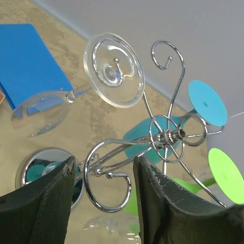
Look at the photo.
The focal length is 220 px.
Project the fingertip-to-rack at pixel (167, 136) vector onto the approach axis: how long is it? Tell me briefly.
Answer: 70 mm from the fingertips.
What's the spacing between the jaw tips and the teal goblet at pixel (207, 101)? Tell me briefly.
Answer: Close to 216 mm.
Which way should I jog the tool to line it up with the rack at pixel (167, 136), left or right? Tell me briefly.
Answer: Right, as far as I can tell.
